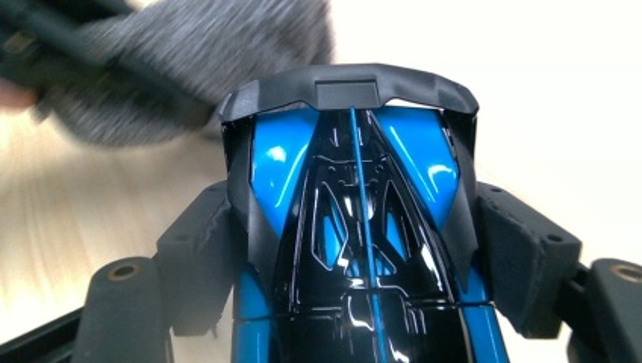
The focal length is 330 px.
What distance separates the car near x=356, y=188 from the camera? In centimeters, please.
about 7.6 cm
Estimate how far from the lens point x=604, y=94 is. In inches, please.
about 8.4 in
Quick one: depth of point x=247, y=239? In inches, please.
about 2.9 in
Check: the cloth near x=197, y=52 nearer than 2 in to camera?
no
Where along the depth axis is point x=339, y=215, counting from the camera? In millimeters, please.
about 75 mm
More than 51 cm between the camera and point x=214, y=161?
no
